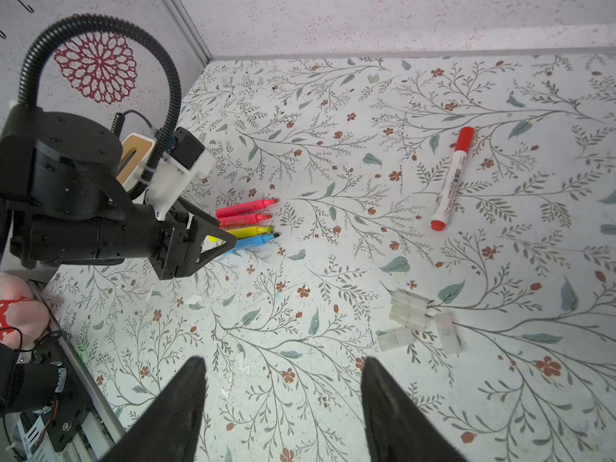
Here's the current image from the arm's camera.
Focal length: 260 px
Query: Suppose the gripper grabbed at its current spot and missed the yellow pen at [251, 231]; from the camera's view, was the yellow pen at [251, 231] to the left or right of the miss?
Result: left
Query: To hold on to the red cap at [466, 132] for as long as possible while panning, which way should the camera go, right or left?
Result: right
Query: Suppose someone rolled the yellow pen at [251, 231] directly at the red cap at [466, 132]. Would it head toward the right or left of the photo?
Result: right
